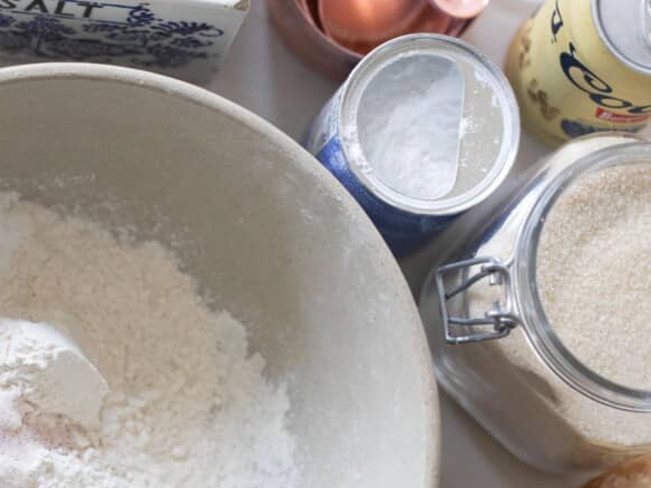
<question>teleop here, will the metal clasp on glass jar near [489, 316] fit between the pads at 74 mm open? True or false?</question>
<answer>true</answer>
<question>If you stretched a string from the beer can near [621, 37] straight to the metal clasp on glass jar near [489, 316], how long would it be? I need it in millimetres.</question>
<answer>122 mm</answer>
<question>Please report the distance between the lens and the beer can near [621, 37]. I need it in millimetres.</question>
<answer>687 mm</answer>
